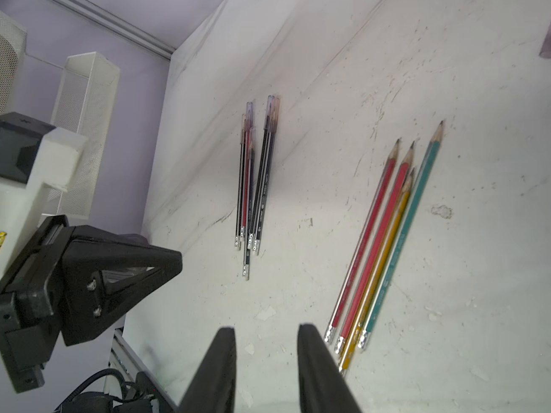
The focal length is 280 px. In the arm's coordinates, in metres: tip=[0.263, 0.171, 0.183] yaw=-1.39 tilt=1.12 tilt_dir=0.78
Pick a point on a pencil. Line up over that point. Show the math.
Pencil: at (418, 187)
Where the gripper would land: (452, 320)
Offset right in the image ≈ -0.004 m
Offset up in the image ≈ 0.091 m
Image right, in the arm's axes = (cos(yaw), sin(yaw)) = (cos(-1.39), sin(-1.39)) = (0.180, -0.984)
Image up, in the arm's axes = (-sin(yaw), cos(yaw)) = (0.984, 0.180)
Move = offset right × image right + offset up × image up = -0.004 × (0.180, -0.984) + 0.091 × (0.984, 0.180) = (0.089, 0.020) m
Target = tip + move = (0.263, 0.171) + (0.089, 0.020) = (0.352, 0.191) m
Length of the move = √(0.089² + 0.020²) = 0.091 m
Lined up before moving (within 0.02 m)? 0.091 ≥ 0.02, so no
